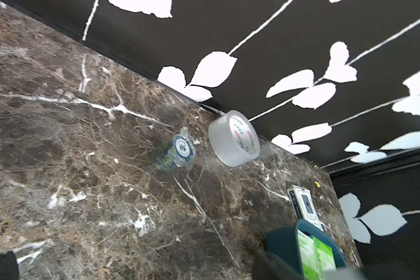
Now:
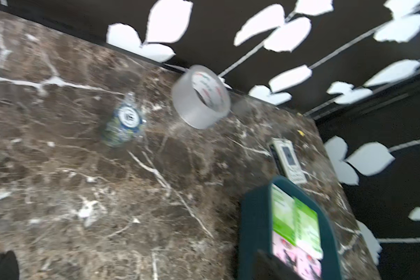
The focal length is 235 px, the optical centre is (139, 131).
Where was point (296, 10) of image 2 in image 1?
[325, 76]
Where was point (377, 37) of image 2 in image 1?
[394, 108]
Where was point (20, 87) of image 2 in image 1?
[96, 110]
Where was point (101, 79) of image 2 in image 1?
[154, 111]
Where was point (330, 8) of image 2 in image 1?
[354, 78]
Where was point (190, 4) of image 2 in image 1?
[235, 59]
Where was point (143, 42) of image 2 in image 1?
[188, 84]
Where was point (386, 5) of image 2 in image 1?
[404, 83]
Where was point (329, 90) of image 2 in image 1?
[346, 149]
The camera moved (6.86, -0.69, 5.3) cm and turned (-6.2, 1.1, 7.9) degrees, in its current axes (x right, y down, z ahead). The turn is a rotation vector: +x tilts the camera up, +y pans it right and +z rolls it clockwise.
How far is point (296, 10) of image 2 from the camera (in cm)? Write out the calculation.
Same point in image 1: (325, 76)
Lens distortion: small, but non-square pixels can throw off triangulation
Estimated depth ≈ 40.1 cm
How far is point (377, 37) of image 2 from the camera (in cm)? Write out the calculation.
Same point in image 1: (394, 108)
Lens distortion: small, but non-square pixels can throw off triangulation
Estimated depth ≈ 47.1 cm
